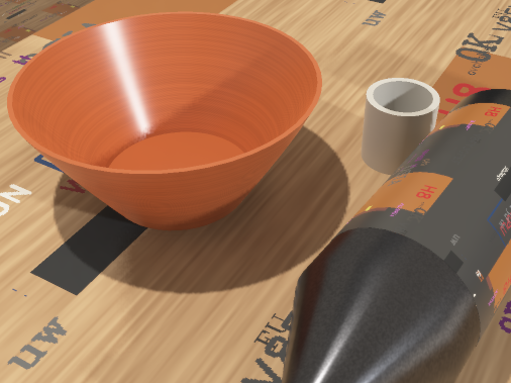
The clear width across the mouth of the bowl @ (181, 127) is 142 mm.
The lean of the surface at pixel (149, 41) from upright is 28°.
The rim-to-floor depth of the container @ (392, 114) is 35 mm.
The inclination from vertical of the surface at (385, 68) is 90°.
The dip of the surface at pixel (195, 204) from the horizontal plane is 60°.
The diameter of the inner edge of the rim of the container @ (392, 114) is 31 mm.
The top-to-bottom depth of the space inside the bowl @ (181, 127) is 57 mm.
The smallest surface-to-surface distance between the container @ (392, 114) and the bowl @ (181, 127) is 37 mm.
